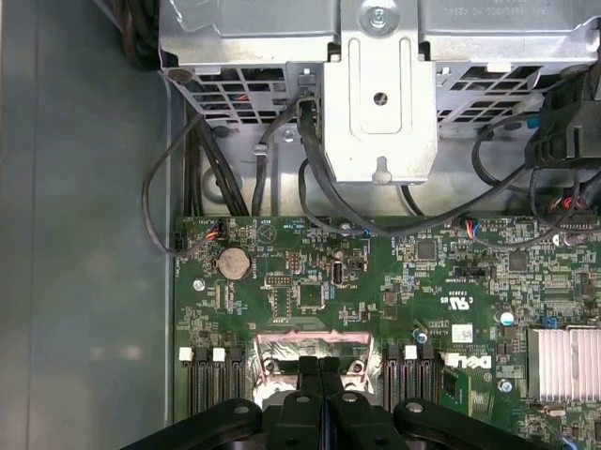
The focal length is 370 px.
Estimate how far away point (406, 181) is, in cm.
16.0
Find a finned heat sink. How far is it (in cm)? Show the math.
Location: (563, 361)
Endpoints: (564, 330), (564, 400)
Apparent span = 400 − 330 = 70 px
Actual span ≈ 4.3 cm
Distance = focal length × actual span / apparent span = 370 × 4.3 / 70 = 22.7 cm
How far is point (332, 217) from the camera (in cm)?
24.0
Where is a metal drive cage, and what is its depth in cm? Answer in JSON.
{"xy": [380, 94], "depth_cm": 16.1}
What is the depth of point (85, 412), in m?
0.151
